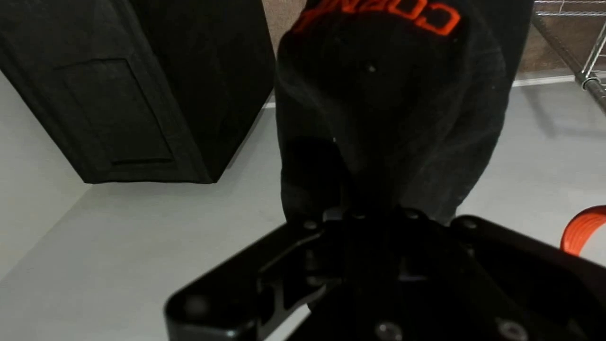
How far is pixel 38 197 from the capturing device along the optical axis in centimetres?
114.1

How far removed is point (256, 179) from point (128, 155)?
396 mm

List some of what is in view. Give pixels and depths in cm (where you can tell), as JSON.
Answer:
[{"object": "black cap", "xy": [398, 104]}, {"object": "red hook", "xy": [584, 232], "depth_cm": 34.1}]

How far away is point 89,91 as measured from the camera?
90.7 centimetres

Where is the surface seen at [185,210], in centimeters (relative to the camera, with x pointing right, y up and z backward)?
(-38.9, -13.0, -112.7)

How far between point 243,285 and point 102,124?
3.438ft

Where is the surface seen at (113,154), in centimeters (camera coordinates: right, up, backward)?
(-57.0, 4.9, -103.3)

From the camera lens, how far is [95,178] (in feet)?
3.680

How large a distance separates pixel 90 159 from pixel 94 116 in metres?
0.180

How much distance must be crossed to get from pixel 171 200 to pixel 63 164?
16.25 inches

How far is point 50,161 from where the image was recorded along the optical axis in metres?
1.174

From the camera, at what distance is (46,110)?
0.979 m

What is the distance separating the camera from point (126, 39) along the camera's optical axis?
0.785 metres

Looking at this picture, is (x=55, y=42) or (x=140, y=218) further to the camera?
(x=140, y=218)

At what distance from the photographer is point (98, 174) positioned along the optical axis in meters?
1.106

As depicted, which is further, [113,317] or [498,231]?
[113,317]

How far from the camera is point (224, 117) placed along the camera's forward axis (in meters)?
1.073
